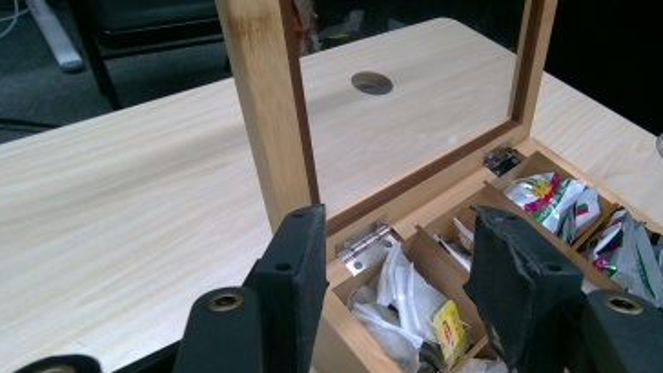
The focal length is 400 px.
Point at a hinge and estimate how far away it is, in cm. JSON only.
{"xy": [363, 250], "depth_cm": 22.0}
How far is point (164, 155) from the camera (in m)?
0.340
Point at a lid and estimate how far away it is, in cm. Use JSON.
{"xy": [412, 95], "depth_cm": 21.7}
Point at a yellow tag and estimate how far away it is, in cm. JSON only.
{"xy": [448, 332], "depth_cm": 21.1}
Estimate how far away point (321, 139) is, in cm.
18.6
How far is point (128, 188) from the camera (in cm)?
31.3
